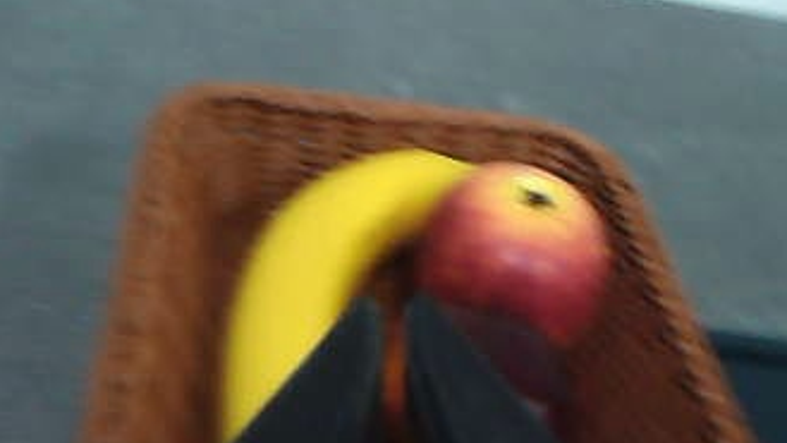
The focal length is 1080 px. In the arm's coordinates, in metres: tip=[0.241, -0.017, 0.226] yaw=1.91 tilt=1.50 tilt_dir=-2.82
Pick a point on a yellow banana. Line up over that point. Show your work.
Yellow banana: at (316, 264)
Spot straight below the gripper: below the image
Gap right in the image ≈ -0.001 m
Gap up in the image ≈ 0.207 m
Image right, in the arm's axes = (cos(yaw), sin(yaw)) = (cos(1.91), sin(1.91)) = (-0.333, 0.943)
Image up, in the arm's axes = (-sin(yaw), cos(yaw)) = (-0.943, -0.333)
Move = gap right × image right + gap up × image up = -0.001 × (-0.333, 0.943) + 0.207 × (-0.943, -0.333) = (-0.195, -0.070) m
Goal = tip + move = (0.241, -0.017) + (-0.195, -0.070) = (0.046, -0.087) m
Distance to move = √((-0.195)² + (-0.070)²) = 0.207 m
Lined up before the move (within 0.02 m)? 0.207 ≥ 0.02, so no
